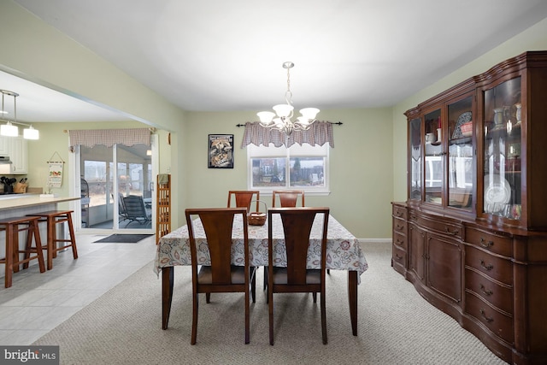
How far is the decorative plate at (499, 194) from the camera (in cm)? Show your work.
Edge pixels: (497, 174), (497, 213)
Real size ≈ 30.0 cm
Size in the image = 213 - 174 = 39 px
Focal length ≈ 240 px
Distance from the camera = focal length · real size / size in the image = 240 · 30.0 / 39 = 184.6 cm
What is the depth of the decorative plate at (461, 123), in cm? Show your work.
Edge pixels: (463, 112), (463, 137)
Real size ≈ 23.0 cm
Size in the image = 137 - 112 = 25 px
Distance from the camera = focal length · real size / size in the image = 240 · 23.0 / 25 = 220.8 cm
